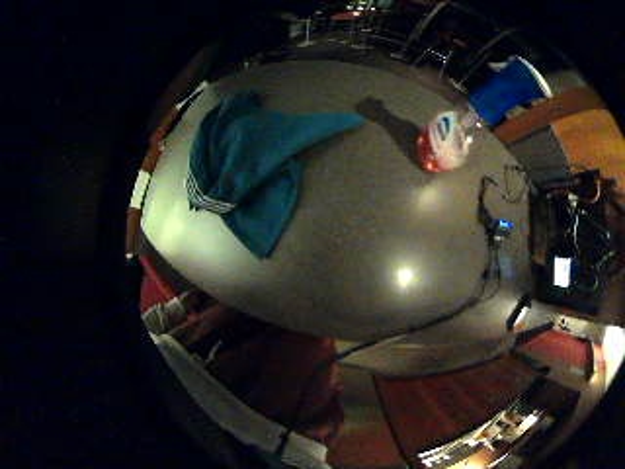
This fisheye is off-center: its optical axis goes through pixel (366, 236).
### Please tell me the depth of the surface at (424, 274) as seen from the camera. A rough figure will do.
265 mm.

### What's the 3D distance the surface at (239, 157) to the surface at (495, 231)? A rough figure will do.
556 mm.

### I want to know how far the surface at (237, 194) is from the surface at (424, 274). A rough figure will do.
355 mm.

### The surface at (305, 190) and the surface at (336, 167): distance? A rough figure will do.
67 mm.

### What's the distance from my viewpoint to the surface at (495, 231)? A rough figure will do.
296 mm.

### In this picture, how far from the camera is the surface at (301, 208)? A rough figure will do.
245 mm.

### Can you tell how far the surface at (336, 167) is from the camera? A rough figure will do.
258 mm.

### distance camera the surface at (237, 194)
A rough figure will do.
207 mm.

